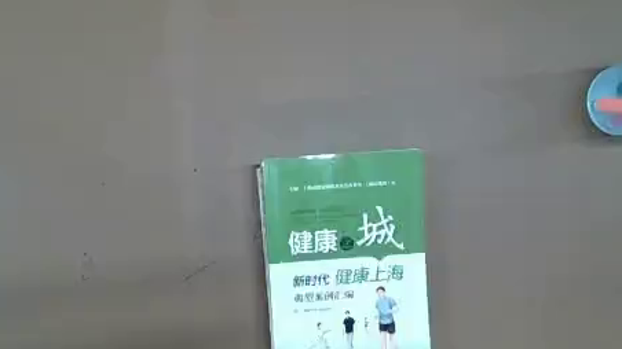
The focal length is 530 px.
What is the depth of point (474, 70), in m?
0.62
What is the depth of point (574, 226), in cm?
63.6
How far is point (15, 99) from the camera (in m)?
0.59
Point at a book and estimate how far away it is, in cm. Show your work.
Location: (344, 213)
Endpoints: (266, 269), (424, 258)
Apparent size = sqrt((424 - 266)^2 + (269 - 258)^2) = 158 px
Physical size ≈ 17.2 cm
Distance from the camera = focal length * physical size / apparent size = 530 * 17.2 / 158 = 57.7 cm
